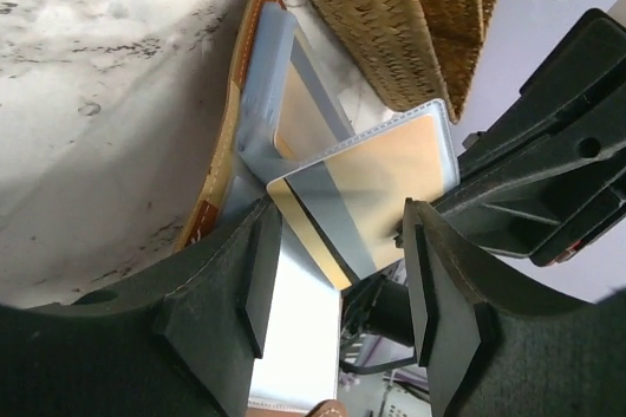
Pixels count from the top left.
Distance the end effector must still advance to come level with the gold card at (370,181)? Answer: About 0.010 meters
